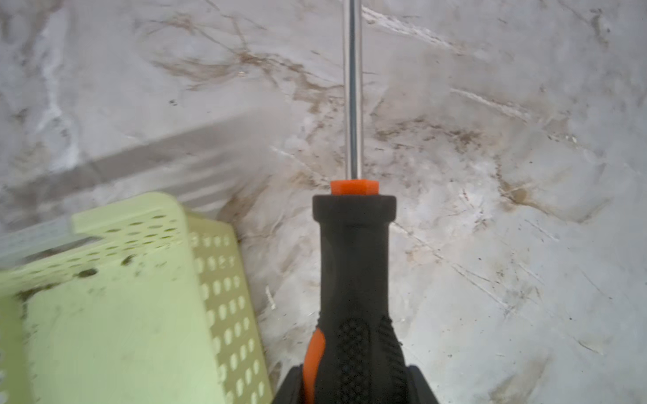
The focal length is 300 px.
- What is the depth value of point (478,40)? Use inches. Just the number.
= 9.6
- How far off is the screwdriver seen at (352,280) from whoever took this picture? Use inches. Just the number.
= 3.1
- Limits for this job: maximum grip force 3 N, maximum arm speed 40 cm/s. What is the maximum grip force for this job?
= 3 N
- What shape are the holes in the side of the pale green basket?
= The holes are rounded ovals.
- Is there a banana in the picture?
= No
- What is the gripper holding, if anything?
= A screwdriver
